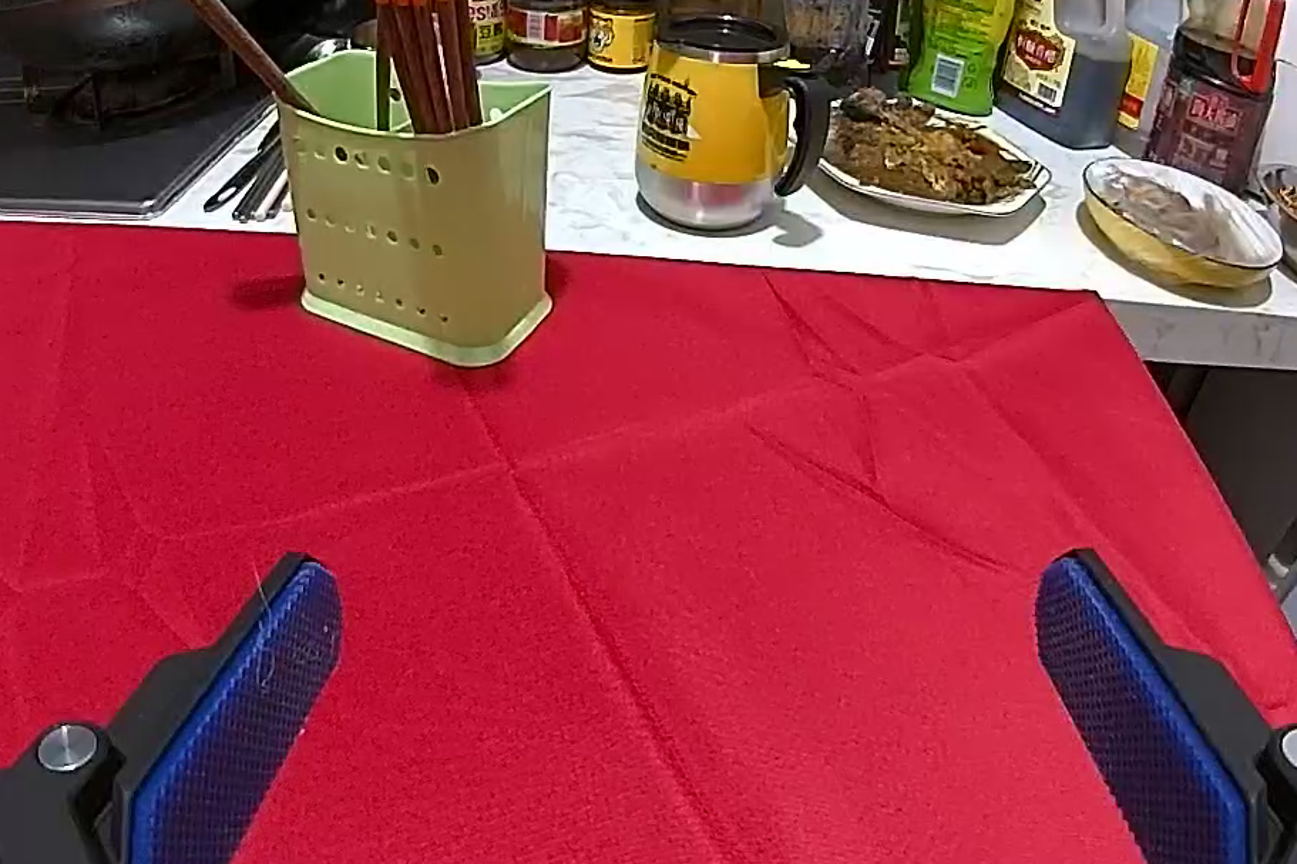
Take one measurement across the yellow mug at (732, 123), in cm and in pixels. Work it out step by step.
Physical span: about 12.2 cm
Endpoints: (641, 114), (827, 134)
Apparent span = sqrt((827 - 641)^2 + (134 - 114)^2) = 187 px
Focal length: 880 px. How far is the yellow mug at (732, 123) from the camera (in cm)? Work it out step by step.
Depth = focal length * physical span / apparent span = 880 * 12.2 / 187 = 57.4 cm
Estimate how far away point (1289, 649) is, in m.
0.317
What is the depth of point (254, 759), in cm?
8.1
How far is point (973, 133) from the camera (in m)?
0.744
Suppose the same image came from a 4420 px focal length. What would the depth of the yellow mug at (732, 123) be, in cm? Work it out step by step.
Depth = focal length * physical span / apparent span = 4420 * 12.2 / 187 = 288.4 cm
